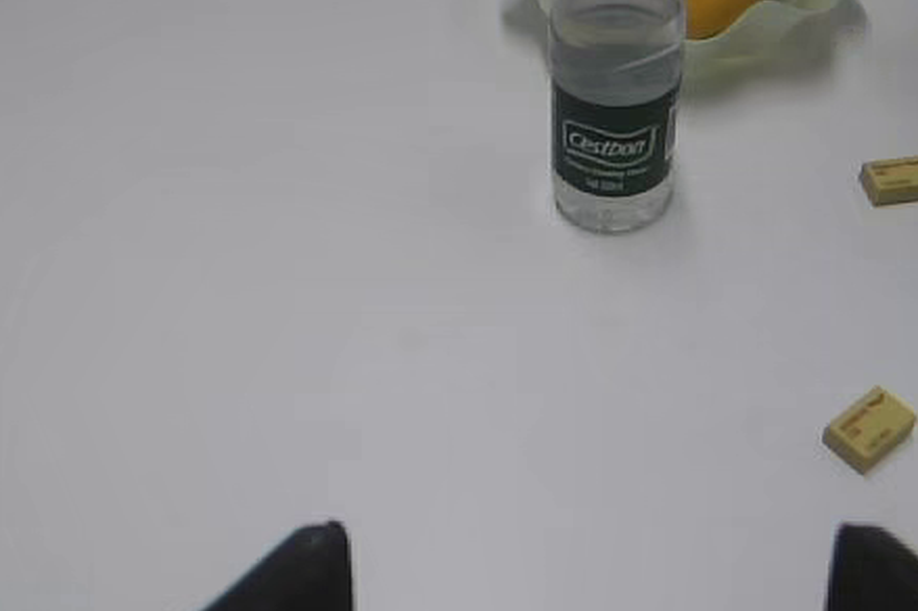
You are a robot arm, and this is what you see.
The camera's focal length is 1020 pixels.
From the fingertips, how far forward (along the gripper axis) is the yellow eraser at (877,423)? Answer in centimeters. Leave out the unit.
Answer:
25.6
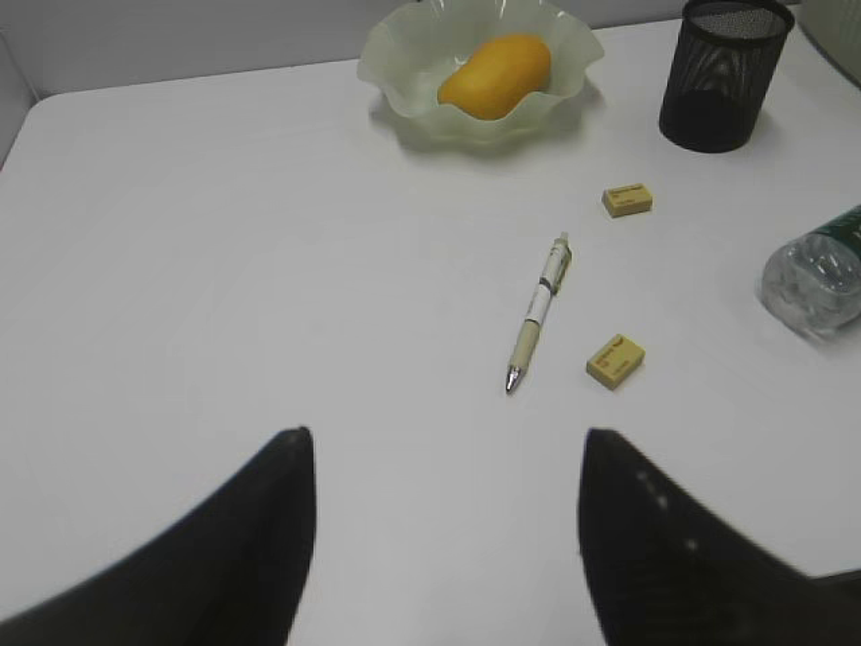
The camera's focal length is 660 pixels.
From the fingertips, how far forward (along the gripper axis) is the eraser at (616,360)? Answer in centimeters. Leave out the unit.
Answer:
25.6
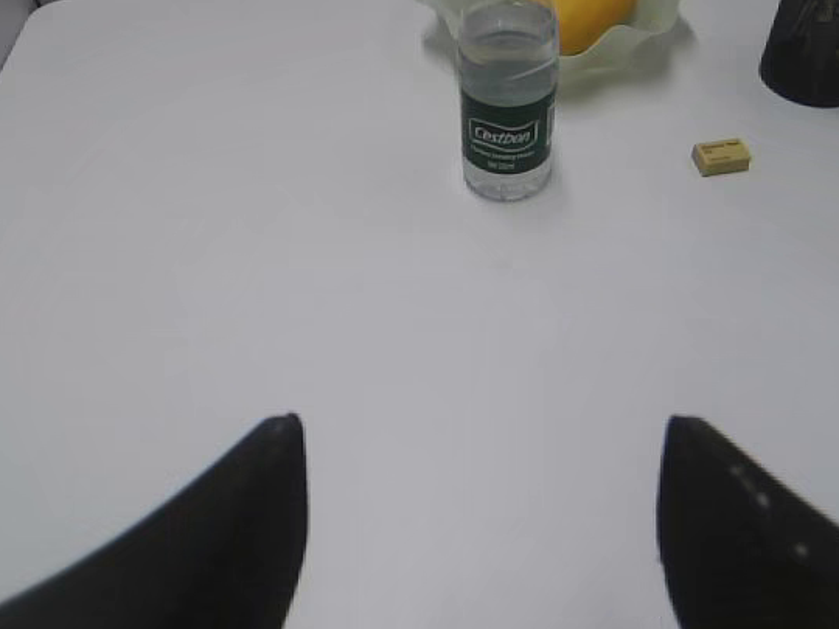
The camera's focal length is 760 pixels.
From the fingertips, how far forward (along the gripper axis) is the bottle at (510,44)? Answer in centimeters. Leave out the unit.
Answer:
32.2
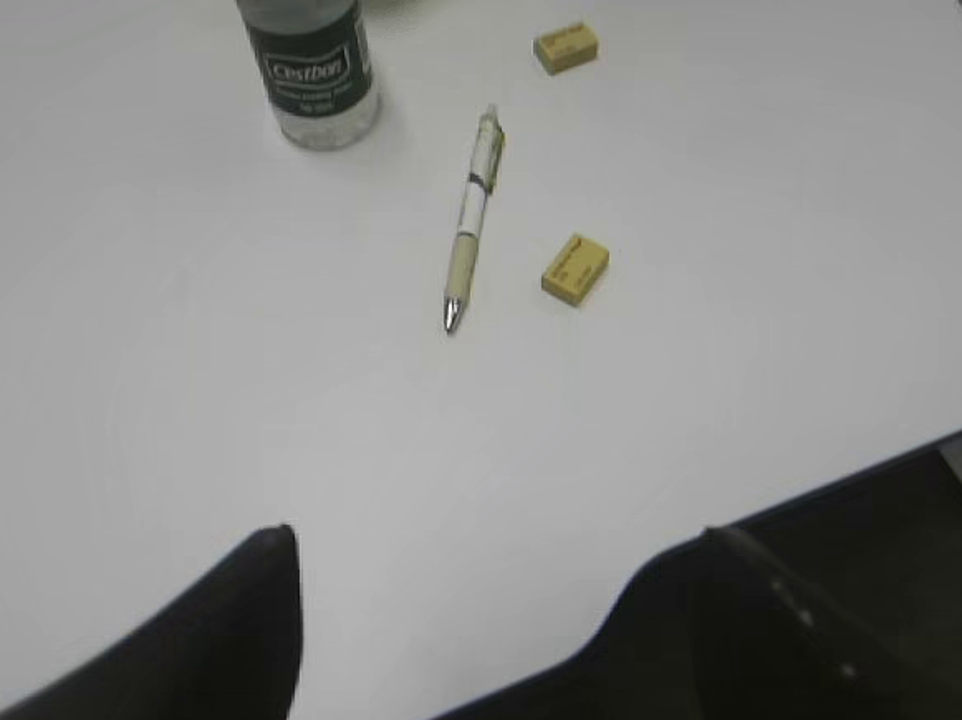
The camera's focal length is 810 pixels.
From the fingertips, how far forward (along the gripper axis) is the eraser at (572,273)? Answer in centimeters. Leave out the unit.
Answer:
26.8
